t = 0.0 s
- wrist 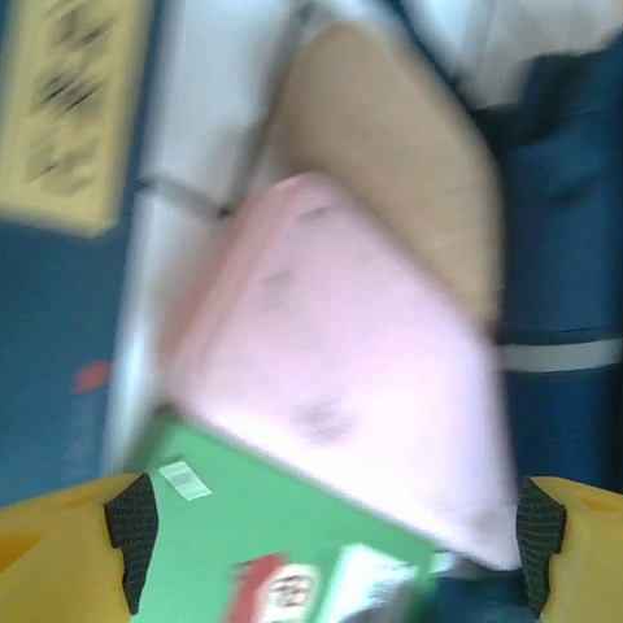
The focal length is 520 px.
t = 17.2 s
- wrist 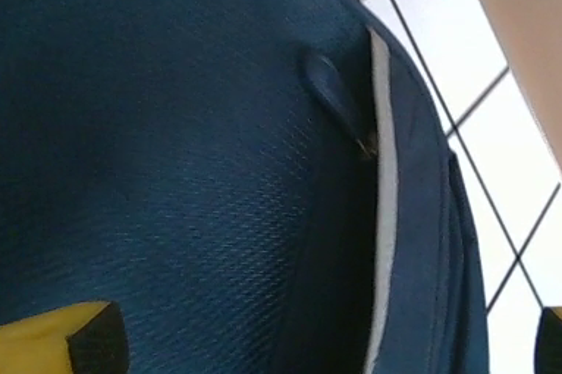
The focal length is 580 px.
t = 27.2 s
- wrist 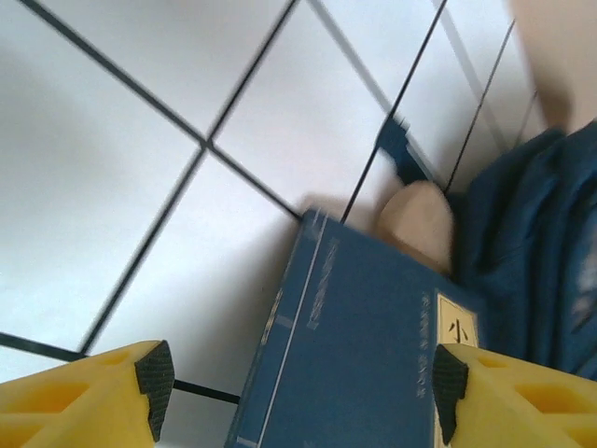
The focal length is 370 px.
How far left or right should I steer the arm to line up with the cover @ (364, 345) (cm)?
3.1 centimeters to the right or so.
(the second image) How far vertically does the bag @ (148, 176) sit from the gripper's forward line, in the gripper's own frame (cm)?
0.4 centimeters up in the tool frame.
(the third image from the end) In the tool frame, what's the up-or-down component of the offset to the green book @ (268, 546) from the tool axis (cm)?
A correction of 7.3 centimeters down.
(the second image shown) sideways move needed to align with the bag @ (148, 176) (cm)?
4.0 centimeters to the left or so.
